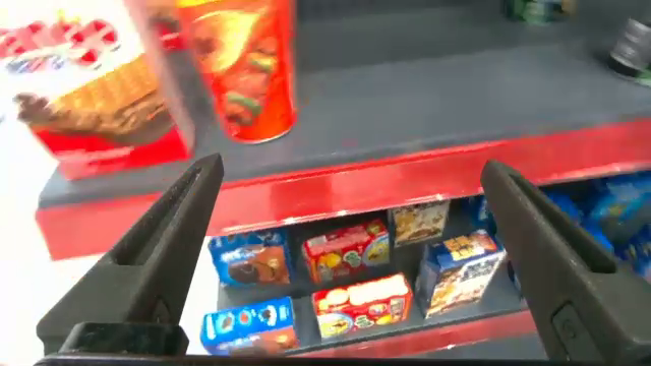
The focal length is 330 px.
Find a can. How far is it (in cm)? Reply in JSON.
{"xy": [238, 31], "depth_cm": 21.5}
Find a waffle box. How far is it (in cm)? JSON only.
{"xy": [84, 89], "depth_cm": 21.1}
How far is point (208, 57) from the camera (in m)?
0.226
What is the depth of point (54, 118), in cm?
22.0
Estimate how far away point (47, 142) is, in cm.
23.3
